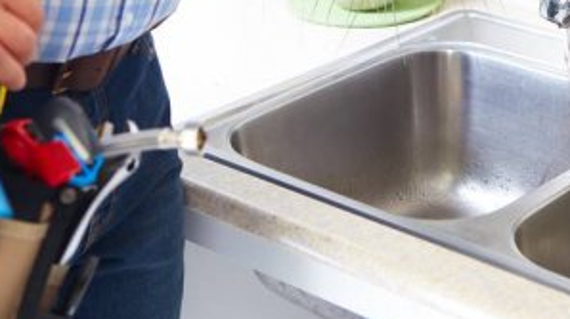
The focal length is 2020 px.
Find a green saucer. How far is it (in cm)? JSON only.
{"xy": [377, 18], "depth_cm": 224.5}
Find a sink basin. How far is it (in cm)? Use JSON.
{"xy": [437, 134], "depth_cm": 218.6}
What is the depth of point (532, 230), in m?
1.827
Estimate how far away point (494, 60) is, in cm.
215.0
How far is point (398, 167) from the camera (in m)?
2.169
